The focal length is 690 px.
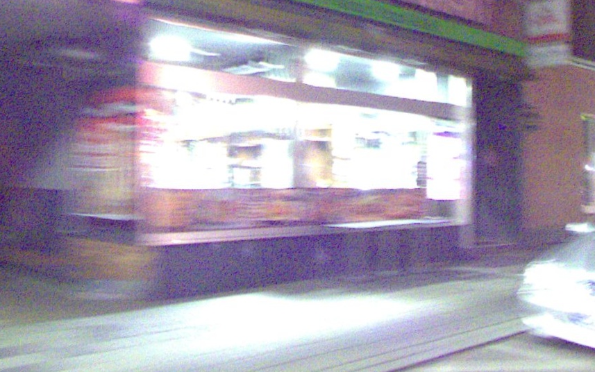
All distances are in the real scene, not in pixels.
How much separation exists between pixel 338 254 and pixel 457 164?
3.40 meters

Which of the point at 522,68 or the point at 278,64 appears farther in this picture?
the point at 522,68

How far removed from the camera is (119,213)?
8438 mm

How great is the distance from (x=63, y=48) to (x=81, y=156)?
4.60 ft

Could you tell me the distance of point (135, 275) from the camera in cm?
802

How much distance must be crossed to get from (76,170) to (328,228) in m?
3.58

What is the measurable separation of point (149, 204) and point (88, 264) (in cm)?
152

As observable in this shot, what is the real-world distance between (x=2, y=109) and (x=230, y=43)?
409 cm

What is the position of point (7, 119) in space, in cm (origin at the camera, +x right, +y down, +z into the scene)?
(-472, -105, 1090)

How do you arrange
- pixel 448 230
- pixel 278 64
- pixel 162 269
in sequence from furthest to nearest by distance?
1. pixel 448 230
2. pixel 278 64
3. pixel 162 269

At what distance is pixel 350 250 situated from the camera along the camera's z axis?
10099mm

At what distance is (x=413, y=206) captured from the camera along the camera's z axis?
11342 millimetres

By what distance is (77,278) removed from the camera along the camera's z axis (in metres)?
8.13

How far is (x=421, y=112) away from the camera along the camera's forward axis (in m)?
11.6

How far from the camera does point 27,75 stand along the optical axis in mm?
10345

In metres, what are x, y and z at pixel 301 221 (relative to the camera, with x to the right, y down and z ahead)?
(0.05, 0.47, 9.56)

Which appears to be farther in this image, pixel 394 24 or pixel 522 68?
pixel 522 68

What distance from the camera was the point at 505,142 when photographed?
13.8m

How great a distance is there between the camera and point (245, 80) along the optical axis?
877 cm

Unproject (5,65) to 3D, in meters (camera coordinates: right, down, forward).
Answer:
(-4.64, -1.84, 10.61)

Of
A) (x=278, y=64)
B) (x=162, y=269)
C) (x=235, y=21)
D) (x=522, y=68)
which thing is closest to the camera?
(x=162, y=269)

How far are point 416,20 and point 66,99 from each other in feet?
18.0
